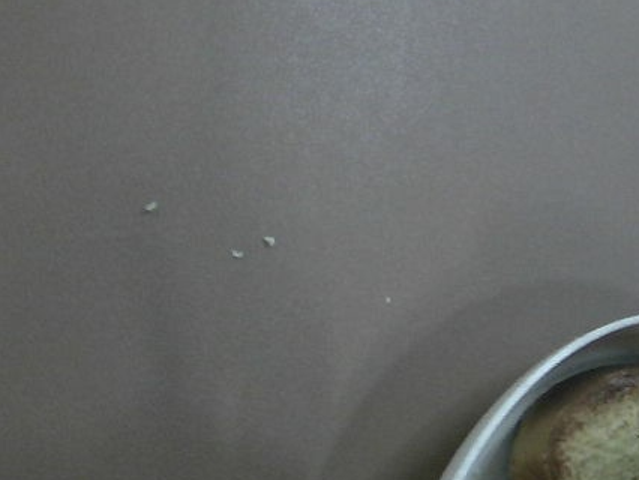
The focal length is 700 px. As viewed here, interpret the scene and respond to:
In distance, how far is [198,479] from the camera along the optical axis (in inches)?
6.07

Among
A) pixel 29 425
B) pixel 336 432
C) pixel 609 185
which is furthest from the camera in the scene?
pixel 609 185

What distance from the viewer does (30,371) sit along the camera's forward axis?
145 mm

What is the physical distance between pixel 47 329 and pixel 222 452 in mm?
46

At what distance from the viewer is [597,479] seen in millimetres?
159

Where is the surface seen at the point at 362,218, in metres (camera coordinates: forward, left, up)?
(0.184, -0.011, 0.006)

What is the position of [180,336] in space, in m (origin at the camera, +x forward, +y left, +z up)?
(0.159, 0.031, -0.022)

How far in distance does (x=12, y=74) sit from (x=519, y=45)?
5.69 inches

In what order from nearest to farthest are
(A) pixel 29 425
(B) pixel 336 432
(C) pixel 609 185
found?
1. (A) pixel 29 425
2. (B) pixel 336 432
3. (C) pixel 609 185

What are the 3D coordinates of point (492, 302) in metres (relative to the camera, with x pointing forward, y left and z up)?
(0.197, -0.050, -0.018)

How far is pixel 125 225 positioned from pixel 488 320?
0.331 feet

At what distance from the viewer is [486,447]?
0.17 meters

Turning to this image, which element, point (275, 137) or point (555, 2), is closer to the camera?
point (275, 137)

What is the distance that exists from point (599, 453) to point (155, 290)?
0.11 metres

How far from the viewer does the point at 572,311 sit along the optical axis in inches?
8.22

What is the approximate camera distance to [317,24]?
0.19 m

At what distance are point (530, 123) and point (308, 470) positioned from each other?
125 mm

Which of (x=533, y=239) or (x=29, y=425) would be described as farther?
(x=533, y=239)

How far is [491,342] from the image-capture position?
0.19 metres

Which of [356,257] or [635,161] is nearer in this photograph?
[356,257]

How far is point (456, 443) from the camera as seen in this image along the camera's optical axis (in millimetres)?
183

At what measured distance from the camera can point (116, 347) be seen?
0.501ft

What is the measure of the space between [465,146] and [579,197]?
0.05 meters
